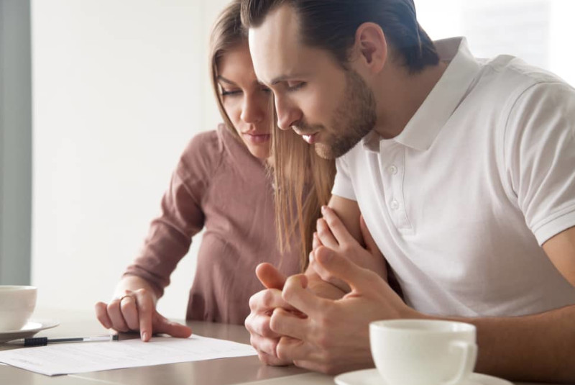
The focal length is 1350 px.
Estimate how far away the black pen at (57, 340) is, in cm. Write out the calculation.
Edge pixels: (6, 343), (118, 336)
Real size parallel to the image plane ~ 17.5 cm
Size in pixels = sqrt((118 - 6)**2 + (343 - 336)**2) = 112 px
Distance from the camera = focal length * real size / size in pixels = 1350 * 17.5 / 112 = 210.9 cm
